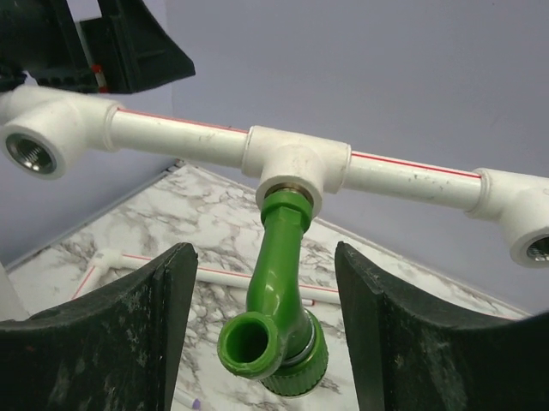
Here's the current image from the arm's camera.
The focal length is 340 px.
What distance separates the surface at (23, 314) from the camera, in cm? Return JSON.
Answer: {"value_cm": 38.7}
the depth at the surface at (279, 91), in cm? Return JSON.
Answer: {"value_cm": 66.9}
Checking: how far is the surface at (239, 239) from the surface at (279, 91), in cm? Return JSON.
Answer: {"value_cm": 30.8}
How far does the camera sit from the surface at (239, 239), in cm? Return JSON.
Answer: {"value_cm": 68.8}
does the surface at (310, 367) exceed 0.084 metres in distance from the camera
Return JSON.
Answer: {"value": true}
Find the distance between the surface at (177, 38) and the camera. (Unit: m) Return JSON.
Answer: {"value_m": 0.719}
